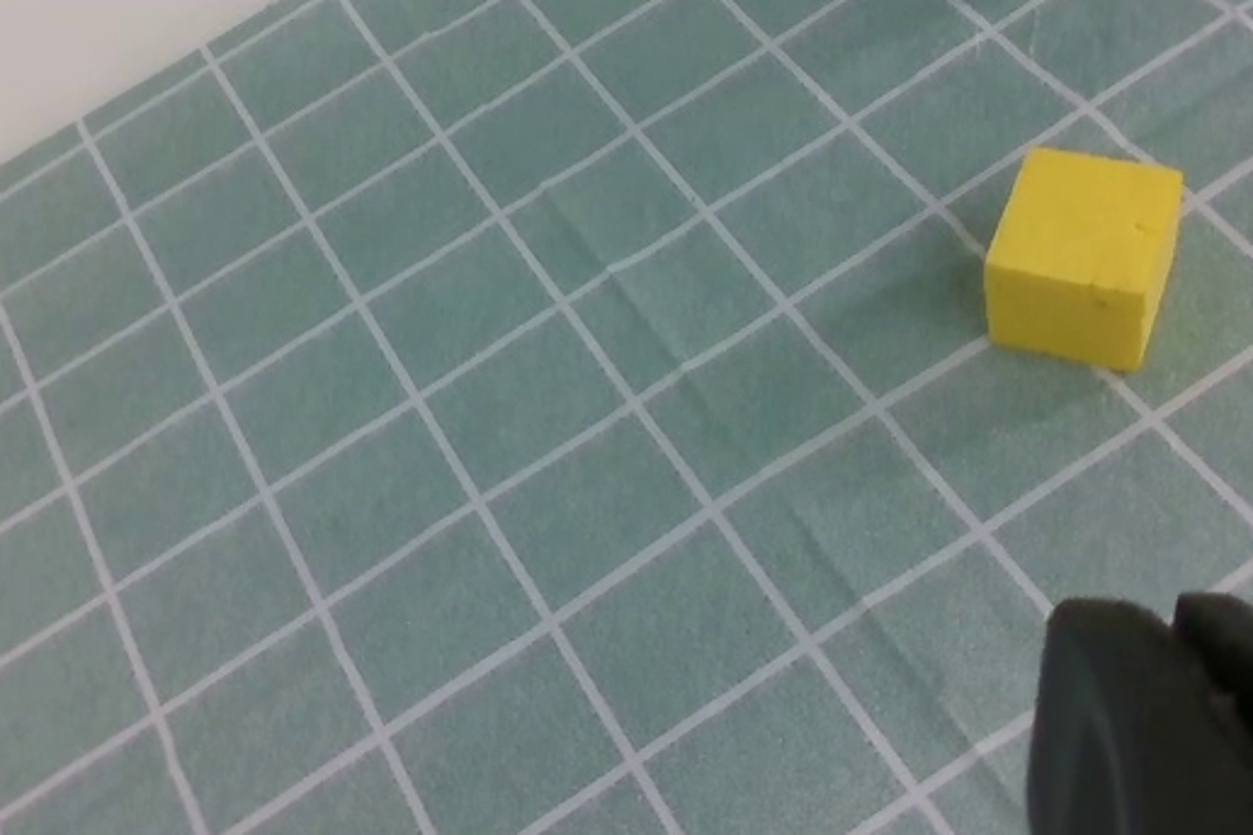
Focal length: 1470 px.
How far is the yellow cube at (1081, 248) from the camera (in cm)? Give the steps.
True size ≈ 5.0 cm
Endpoints: (1059, 356), (1101, 157)
Size in pixels = √((1101 - 1059)² + (356 - 157)²) = 203 px
Distance from the camera = focal length × true size / size in pixels = 1470 × 5.0 / 203 = 36.2 cm
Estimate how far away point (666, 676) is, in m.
0.352
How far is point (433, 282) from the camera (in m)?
0.440
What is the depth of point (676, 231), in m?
0.426
